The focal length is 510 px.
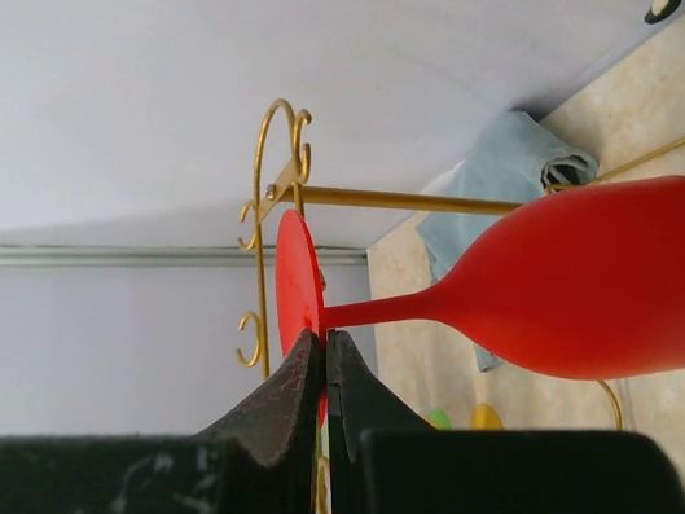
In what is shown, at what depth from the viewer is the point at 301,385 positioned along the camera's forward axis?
9.7 centimetres

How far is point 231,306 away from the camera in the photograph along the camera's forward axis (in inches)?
38.48

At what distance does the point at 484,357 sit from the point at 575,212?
492 mm

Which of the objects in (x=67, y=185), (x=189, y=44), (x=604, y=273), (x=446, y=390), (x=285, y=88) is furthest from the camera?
(x=446, y=390)

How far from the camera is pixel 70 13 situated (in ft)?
1.256

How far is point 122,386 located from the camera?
0.879 metres

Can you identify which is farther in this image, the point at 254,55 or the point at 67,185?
the point at 67,185

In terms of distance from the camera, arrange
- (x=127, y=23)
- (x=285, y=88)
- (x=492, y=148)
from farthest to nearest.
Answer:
(x=492, y=148), (x=285, y=88), (x=127, y=23)

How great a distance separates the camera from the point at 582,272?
0.137 m

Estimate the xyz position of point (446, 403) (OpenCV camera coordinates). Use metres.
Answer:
(0.151, 0.214, 0.737)

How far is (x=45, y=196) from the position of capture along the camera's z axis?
0.691 m

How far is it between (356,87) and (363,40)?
0.228ft

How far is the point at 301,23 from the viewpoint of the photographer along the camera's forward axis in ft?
1.374

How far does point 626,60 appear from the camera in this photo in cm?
45.3

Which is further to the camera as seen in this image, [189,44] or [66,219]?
[66,219]

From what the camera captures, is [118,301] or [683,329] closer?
[683,329]

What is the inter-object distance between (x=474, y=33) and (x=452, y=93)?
96 millimetres

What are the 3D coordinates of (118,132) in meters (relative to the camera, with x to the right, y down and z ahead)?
(-0.244, -0.135, 0.553)

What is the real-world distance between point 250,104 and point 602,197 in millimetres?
438

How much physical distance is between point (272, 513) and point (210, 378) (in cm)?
94.0

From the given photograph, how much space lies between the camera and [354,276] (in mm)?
1072

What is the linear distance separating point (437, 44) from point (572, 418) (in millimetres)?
387

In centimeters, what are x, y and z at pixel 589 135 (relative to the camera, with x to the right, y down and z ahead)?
(23.9, -11.8, 49.1)
